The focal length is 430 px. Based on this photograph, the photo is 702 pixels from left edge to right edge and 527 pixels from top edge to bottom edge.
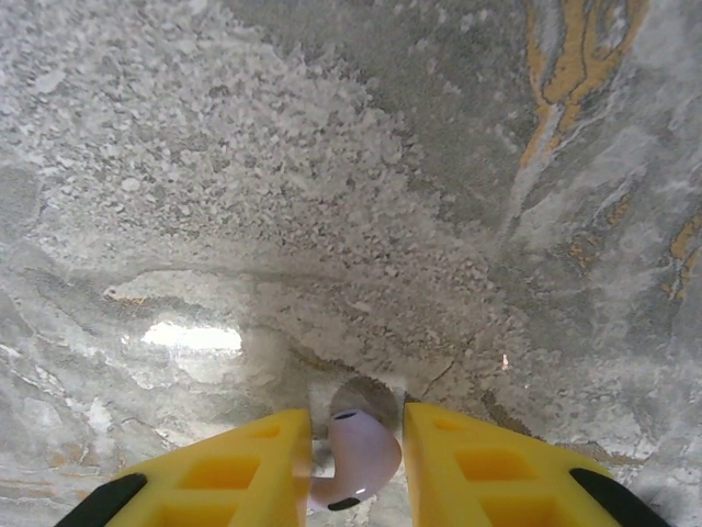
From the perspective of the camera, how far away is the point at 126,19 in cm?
6.8

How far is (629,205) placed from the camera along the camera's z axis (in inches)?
2.90

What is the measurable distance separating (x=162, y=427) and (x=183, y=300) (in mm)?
35

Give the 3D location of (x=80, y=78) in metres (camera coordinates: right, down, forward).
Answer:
(-0.046, -0.031, 0.072)

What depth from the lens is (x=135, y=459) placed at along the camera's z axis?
4.05 inches

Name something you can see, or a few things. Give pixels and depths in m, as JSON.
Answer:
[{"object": "lilac earbud", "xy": [361, 452], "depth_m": 0.084}]

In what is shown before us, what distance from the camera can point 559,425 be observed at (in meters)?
0.092

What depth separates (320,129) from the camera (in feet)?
0.237

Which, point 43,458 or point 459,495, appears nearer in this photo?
point 459,495

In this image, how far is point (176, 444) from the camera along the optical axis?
100mm

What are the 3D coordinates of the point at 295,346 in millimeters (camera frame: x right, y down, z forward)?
(-12, 17, 88)

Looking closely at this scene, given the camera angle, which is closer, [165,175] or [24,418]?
[165,175]

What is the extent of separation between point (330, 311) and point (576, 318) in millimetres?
48

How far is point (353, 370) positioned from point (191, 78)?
0.062 meters

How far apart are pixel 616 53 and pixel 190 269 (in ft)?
0.269

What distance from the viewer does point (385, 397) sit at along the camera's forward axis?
9.2 centimetres

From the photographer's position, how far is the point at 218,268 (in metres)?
0.083

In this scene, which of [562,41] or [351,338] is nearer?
[562,41]
